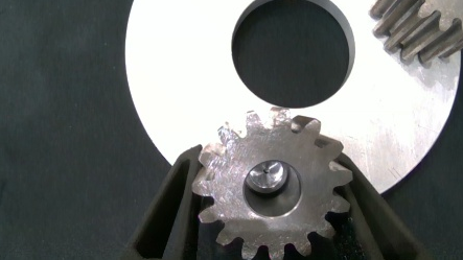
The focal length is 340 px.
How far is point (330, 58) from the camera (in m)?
0.14
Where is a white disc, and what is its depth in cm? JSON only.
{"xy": [385, 115], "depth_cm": 13.5}
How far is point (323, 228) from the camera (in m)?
0.09
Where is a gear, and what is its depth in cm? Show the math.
Pixel: (287, 189)
Edges: (196, 176), (333, 191)
Size in the image = √((333 − 196)² + (191 − 176)²) = 138 px
Physical size ≈ 3.7 cm
Depth = focal length × physical size ÷ size in the image = 340 × 3.7 ÷ 138 = 9.1 cm
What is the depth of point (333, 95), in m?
0.14
